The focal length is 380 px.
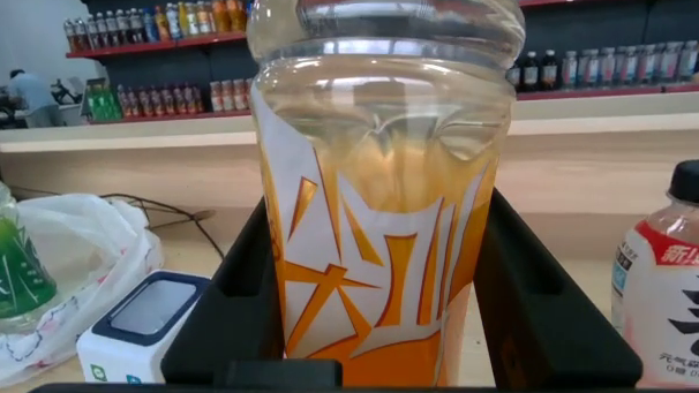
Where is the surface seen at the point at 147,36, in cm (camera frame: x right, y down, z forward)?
(-109.4, -86.6, 202.2)

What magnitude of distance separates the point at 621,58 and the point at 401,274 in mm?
1999

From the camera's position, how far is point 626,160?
531 mm

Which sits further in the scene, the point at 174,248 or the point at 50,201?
the point at 174,248

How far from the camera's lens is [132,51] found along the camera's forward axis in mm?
2019

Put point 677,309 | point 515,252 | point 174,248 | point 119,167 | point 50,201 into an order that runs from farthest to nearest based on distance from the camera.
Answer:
point 119,167, point 174,248, point 50,201, point 677,309, point 515,252

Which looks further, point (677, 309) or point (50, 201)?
point (50, 201)

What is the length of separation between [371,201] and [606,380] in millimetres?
51

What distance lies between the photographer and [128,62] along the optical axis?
7.601 feet

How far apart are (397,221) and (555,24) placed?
83.29 inches

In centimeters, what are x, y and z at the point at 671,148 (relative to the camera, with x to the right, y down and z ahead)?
(43.8, -6.6, 50.7)

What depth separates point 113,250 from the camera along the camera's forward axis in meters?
0.564

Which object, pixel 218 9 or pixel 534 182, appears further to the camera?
pixel 218 9

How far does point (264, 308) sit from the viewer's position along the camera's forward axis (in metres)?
0.076

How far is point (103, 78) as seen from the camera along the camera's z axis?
2248mm

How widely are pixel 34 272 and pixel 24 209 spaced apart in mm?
102

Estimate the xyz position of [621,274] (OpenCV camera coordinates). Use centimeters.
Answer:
(16.7, 4.8, 22.9)

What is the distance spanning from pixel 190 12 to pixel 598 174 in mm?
2066

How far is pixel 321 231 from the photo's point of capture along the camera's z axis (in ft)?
0.260

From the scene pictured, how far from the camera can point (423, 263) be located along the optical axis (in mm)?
82

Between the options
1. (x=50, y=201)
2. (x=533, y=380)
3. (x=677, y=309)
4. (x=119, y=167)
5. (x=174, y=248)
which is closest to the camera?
(x=533, y=380)

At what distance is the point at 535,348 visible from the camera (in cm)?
6.9

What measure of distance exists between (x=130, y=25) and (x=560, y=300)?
2.452 m
